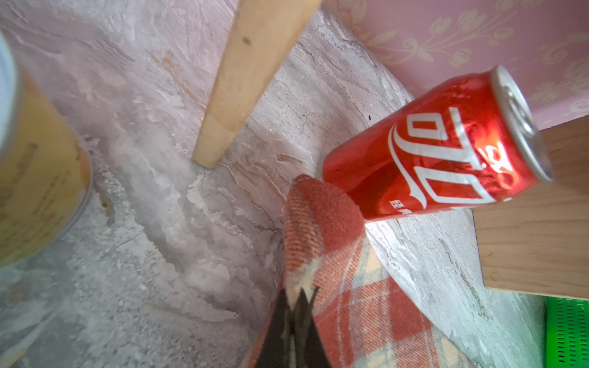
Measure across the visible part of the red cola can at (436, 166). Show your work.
Real size ≈ 5.8 cm
Edges: (408, 104), (455, 207)
Size in the image = √((455 − 408)² + (207 − 104)²) = 113 px
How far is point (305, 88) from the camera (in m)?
0.197
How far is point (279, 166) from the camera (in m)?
0.159
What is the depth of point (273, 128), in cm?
16.6
